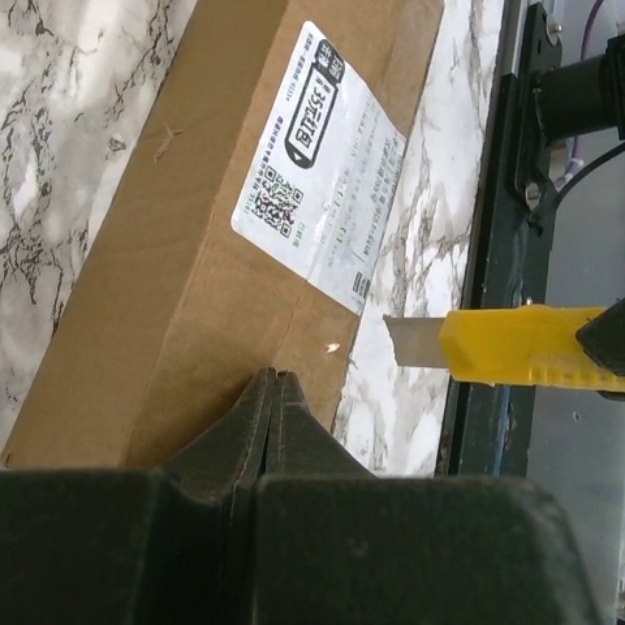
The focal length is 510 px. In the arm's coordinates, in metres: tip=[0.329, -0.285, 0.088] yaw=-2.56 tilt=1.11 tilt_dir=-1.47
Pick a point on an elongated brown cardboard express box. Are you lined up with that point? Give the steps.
Elongated brown cardboard express box: at (181, 309)
Where the gripper would land, going straight down: (153, 372)
Offset right in the picture ≈ -0.032 m (measured parallel to the ground, though from here the point appears right of the landing spot)
Offset up in the picture ≈ 0.020 m
Picture right, in the arm's axes = (cos(yaw), sin(yaw)) = (cos(-2.56), sin(-2.56)) = (-0.836, -0.549)
Picture up, in the arm's axes = (-sin(yaw), cos(yaw)) = (0.549, -0.836)
Move = offset right × picture right + offset up × picture up = -0.032 × (-0.836, -0.549) + 0.020 × (0.549, -0.836) = (0.038, 0.001) m
New position = tip + move = (0.329, -0.285) + (0.038, 0.001) = (0.367, -0.284) m
Length of the move = √(0.038² + 0.001²) = 0.038 m
Lined up (within 0.02 m)? 0.038 ≥ 0.02, so no
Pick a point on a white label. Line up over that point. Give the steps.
White label: at (317, 194)
Where the gripper would land, going straight down: (153, 372)
Offset right in the picture ≈ 0.015 m
Offset up in the picture ≈ 0.059 m
Picture right, in the arm's axes = (cos(yaw), sin(yaw)) = (cos(-2.56), sin(-2.56)) = (-0.836, -0.549)
Picture up, in the arm's axes = (-sin(yaw), cos(yaw)) = (0.549, -0.836)
Move = offset right × picture right + offset up × picture up = 0.015 × (-0.836, -0.549) + 0.059 × (0.549, -0.836) = (0.020, -0.058) m
New position = tip + move = (0.329, -0.285) + (0.020, -0.058) = (0.349, -0.343) m
Length of the move = √(0.020² + (-0.058)²) = 0.061 m
Lined up to begin with (within 0.02 m)? 0.061 ≥ 0.02, so no
